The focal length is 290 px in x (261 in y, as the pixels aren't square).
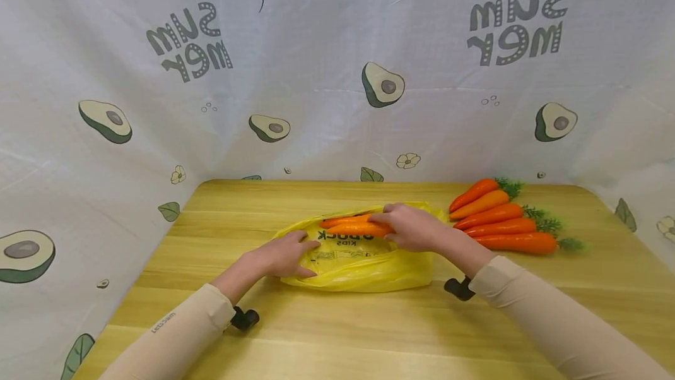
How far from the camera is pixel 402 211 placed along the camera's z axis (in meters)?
0.522

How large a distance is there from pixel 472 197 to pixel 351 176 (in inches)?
11.29

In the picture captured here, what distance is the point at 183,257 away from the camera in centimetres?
59.8

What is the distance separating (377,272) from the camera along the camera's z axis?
535 millimetres

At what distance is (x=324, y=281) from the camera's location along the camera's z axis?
0.524m

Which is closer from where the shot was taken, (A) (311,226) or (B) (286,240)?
(B) (286,240)

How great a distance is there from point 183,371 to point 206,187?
20.52 inches

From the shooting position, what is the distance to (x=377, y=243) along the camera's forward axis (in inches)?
24.64

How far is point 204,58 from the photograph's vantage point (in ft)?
1.862

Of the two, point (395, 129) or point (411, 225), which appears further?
point (395, 129)

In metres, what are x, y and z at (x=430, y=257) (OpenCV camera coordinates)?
(0.175, 0.143, 0.580)

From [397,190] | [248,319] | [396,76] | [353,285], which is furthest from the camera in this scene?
[397,190]

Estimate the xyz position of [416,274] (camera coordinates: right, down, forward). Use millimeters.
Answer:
(142, 170, 549)

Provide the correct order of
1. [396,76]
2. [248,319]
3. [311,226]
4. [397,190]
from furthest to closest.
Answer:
[397,190] > [311,226] > [396,76] > [248,319]

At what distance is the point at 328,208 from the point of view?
0.709 metres

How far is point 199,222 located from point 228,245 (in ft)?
0.376

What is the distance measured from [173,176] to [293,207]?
0.981 feet

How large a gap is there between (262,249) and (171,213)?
319mm

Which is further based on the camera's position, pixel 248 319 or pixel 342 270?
pixel 342 270

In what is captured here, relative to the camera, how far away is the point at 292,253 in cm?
52.2

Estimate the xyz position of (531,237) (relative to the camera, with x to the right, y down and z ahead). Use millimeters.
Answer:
(368, 100, 600)

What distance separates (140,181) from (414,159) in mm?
612

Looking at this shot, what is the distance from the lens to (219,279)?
1.442 ft
